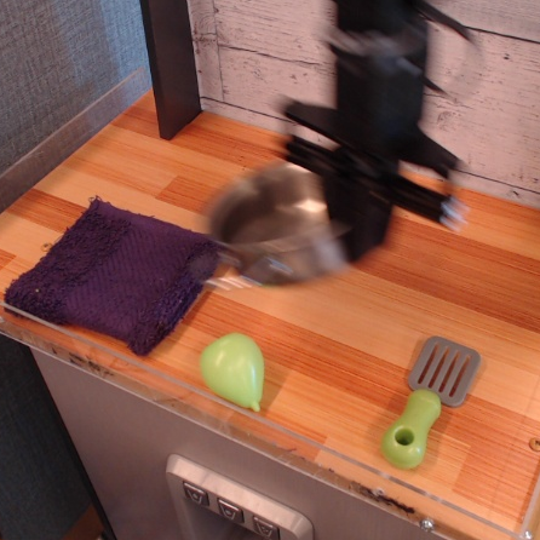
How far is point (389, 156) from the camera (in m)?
0.339
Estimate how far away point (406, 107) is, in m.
0.350
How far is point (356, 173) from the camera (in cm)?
36.2
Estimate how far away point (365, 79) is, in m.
0.328
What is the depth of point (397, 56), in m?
0.318
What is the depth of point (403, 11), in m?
0.317
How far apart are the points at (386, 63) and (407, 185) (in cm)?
5.8
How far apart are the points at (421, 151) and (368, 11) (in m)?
0.066
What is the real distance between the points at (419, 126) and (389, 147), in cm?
3.2
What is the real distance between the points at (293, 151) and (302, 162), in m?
0.007
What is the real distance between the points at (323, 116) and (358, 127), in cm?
3.2
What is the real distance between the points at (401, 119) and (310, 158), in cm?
5.3
